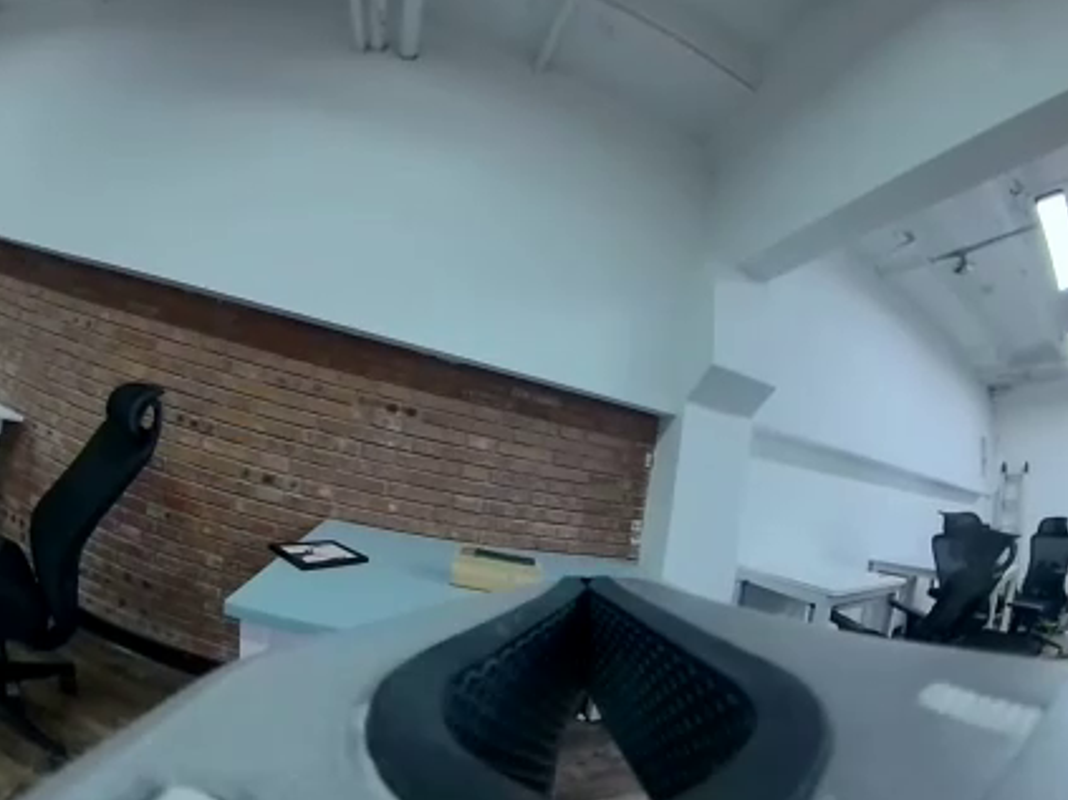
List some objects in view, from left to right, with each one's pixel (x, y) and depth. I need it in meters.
1. black tablet: [306, 553], 0.742 m
2. white desk: [402, 574], 0.838 m
3. yellow box: [473, 569], 0.870 m
4. white desk: [821, 596], 1.350 m
5. white desk: [917, 579], 2.596 m

